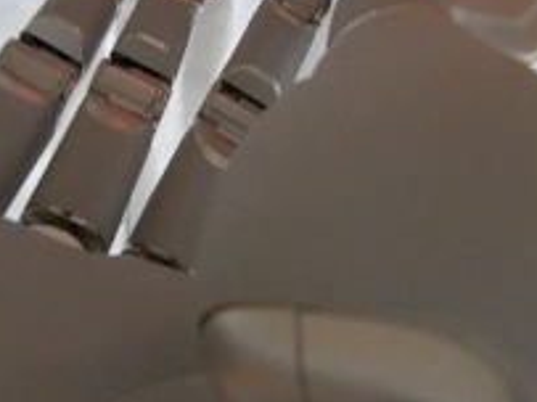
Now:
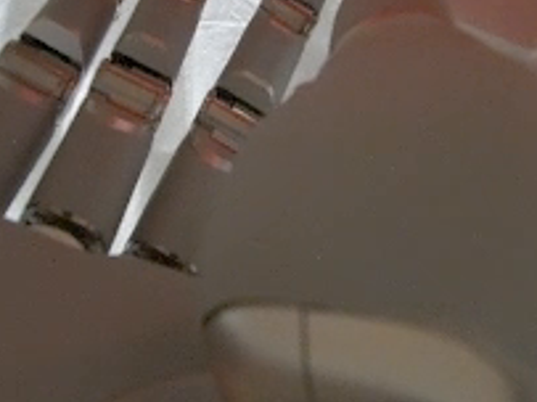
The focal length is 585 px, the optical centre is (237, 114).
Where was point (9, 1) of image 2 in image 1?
out of view
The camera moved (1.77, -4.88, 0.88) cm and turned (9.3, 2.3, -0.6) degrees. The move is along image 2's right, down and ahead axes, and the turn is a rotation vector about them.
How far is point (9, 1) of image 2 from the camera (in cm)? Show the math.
Match in image 1: out of view, so can't triangulate
Depth by eye ≈ 45.6 cm
